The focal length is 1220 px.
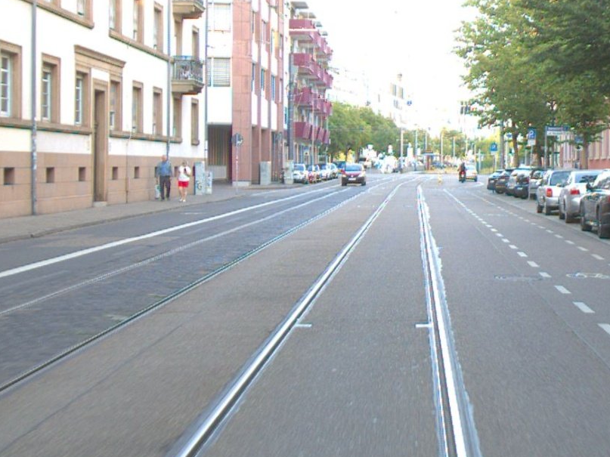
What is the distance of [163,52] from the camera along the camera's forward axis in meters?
50.5

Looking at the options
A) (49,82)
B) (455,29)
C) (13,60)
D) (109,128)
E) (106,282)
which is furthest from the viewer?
(455,29)

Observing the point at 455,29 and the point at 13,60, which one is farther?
the point at 455,29

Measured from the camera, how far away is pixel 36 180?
3383 centimetres

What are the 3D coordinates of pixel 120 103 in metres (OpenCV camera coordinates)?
(-6.42, -4.19, 43.63)

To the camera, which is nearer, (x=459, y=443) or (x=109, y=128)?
(x=459, y=443)

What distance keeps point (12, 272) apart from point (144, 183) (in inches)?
1167

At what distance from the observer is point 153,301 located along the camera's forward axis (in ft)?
46.4

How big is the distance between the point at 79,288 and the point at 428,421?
29.3 ft

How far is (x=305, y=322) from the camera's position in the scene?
12.1 metres

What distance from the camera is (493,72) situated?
53882mm

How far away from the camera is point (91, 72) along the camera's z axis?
130ft

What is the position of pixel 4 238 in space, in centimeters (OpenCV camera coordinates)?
(-602, 17, 2559)

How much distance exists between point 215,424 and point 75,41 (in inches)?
1244

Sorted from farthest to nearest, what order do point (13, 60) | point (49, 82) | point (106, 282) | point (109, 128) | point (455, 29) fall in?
point (455, 29)
point (109, 128)
point (49, 82)
point (13, 60)
point (106, 282)

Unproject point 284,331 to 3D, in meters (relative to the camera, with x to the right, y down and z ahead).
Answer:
(-0.18, 0.90, 11.33)

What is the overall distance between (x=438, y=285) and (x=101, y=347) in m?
6.03

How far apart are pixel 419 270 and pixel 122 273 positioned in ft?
13.6

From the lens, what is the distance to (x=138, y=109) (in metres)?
46.9

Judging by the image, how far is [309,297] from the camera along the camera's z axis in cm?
1460

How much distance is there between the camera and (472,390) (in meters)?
8.31

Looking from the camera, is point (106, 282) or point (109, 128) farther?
point (109, 128)

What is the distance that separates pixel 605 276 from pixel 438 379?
9.64 meters
